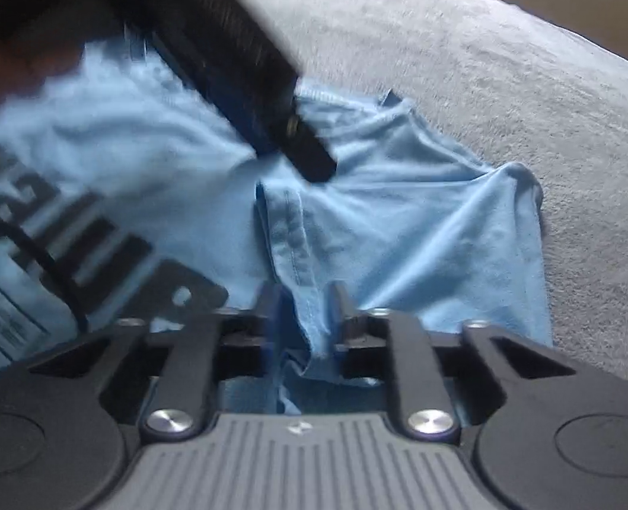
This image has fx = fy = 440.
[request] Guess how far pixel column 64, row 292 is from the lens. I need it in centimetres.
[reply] 17.5 centimetres or so.
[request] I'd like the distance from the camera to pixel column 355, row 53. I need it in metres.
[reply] 0.407 metres or so.
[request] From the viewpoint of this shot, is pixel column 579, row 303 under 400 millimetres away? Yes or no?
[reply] yes
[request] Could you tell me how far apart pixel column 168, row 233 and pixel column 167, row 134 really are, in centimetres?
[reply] Somewhere around 8.9 centimetres.
